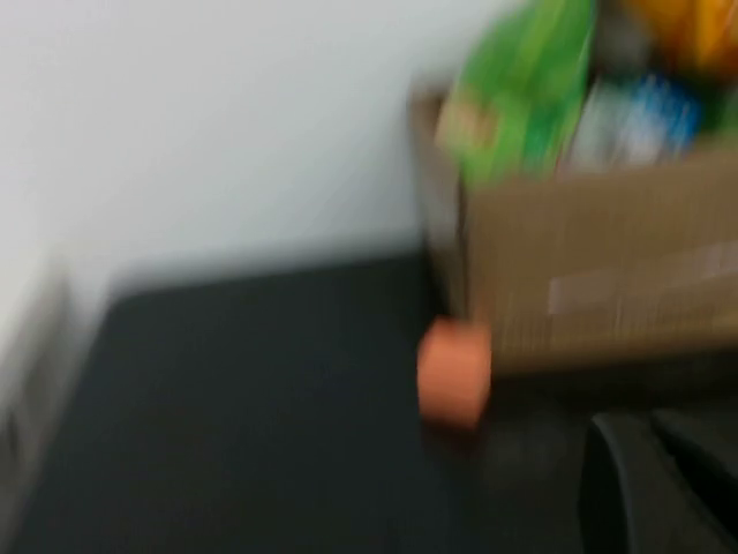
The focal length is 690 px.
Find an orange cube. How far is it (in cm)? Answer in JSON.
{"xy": [452, 368], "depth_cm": 43.0}
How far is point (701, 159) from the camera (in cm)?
39.7
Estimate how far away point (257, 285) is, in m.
0.557
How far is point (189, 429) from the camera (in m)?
0.417
